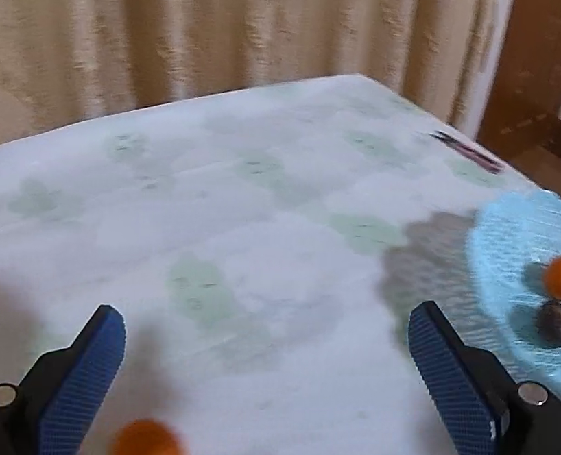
Which lies at the greater depth: the point at x=158, y=121 or the point at x=197, y=294?
The point at x=158, y=121.
How far does the point at x=435, y=176 lie from the point of view of this shot? Give it in centimetres. A rough figure will do.
Approximately 43 cm.
what is distance of the point at x=65, y=419 to the camera
Give it in centimetres. A rough figure will do.
Approximately 7 cm.
How far is the point at x=435, y=176 located from the point at x=16, y=212? Give it in centimetres. A rough figure will do.
Approximately 43 cm.
Tell me how far into the scene the point at x=498, y=194 sits, measured from the camera. Give it in centimetres. A rough figure will do.
Approximately 42 cm.
